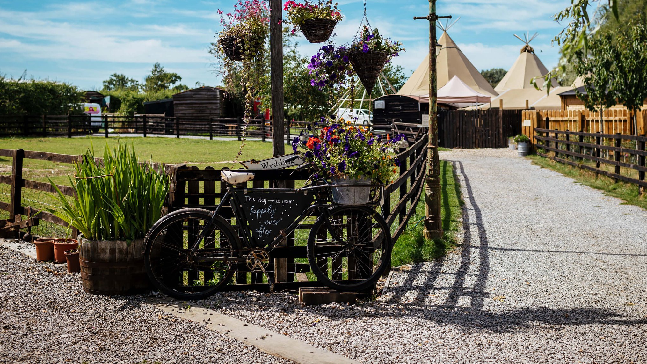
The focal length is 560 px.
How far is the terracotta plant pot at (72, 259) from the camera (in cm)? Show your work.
Endpoints: (71, 249), (74, 272)
Physical size ≈ 22.6 cm
Size in the image = √((74 − 71)² + (272 − 249)²) = 23 px
Depth = focal length × physical size / size in the image = 560 × 22.6 / 23 = 550.3 cm
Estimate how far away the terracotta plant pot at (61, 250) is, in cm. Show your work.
Endpoints: (52, 244), (78, 244)
Physical size ≈ 25.5 cm
Size in the image = 78 − 52 = 26 px
Depth = focal length × physical size / size in the image = 560 × 25.5 / 26 = 549.2 cm
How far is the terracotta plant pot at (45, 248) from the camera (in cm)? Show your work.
Endpoints: (43, 238), (43, 261)
Physical size ≈ 23.3 cm
Size in the image = 261 − 238 = 23 px
Depth = focal length × physical size / size in the image = 560 × 23.3 / 23 = 567.3 cm
